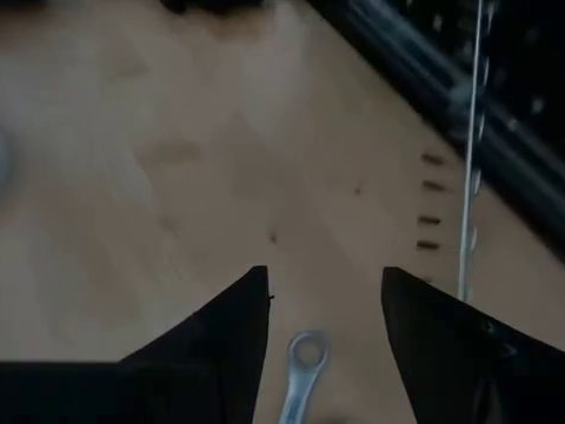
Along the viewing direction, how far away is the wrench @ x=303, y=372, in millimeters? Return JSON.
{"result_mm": 214}
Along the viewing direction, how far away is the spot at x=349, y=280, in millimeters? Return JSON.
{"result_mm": 243}
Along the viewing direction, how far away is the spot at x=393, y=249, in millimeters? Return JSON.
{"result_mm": 256}
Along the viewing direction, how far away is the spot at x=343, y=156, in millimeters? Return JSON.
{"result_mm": 290}
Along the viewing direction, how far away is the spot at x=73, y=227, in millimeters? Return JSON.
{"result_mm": 246}
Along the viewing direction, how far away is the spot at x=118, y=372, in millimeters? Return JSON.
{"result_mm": 35}
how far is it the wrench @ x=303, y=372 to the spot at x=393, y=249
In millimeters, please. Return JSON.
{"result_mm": 100}
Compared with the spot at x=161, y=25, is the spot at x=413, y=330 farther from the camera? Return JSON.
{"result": false}
